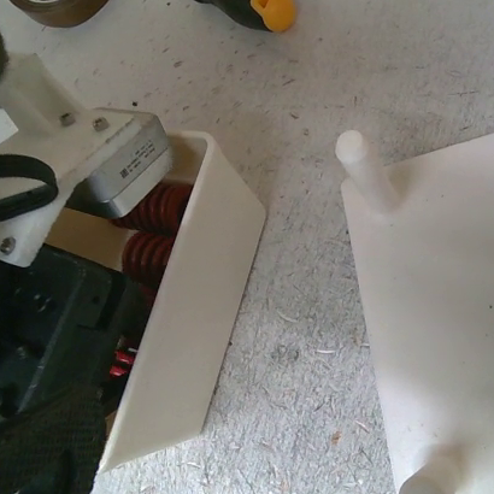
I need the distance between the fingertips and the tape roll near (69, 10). about 39.8 centimeters
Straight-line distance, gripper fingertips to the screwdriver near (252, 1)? about 26.0 centimeters
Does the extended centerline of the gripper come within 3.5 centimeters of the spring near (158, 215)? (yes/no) no
